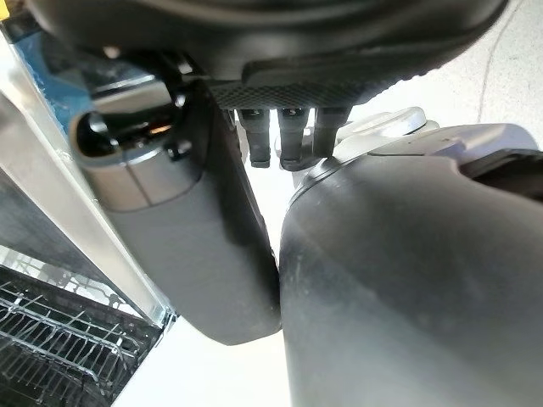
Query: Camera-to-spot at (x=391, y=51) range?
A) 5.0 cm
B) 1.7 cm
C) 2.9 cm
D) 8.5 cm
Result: A
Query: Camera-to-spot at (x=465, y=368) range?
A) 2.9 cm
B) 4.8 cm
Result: B
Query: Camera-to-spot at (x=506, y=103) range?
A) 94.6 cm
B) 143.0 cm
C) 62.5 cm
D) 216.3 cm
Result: C
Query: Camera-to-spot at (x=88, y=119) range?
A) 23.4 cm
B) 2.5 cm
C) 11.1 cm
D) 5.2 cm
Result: D
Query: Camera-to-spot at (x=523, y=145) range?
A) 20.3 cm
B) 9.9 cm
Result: B
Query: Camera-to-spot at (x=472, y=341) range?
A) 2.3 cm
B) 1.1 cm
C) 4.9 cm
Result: C
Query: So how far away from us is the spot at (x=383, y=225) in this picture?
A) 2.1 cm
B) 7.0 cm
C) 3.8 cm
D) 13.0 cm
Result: B
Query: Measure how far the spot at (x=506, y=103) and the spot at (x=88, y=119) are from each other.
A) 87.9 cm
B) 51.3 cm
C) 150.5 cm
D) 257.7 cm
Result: A
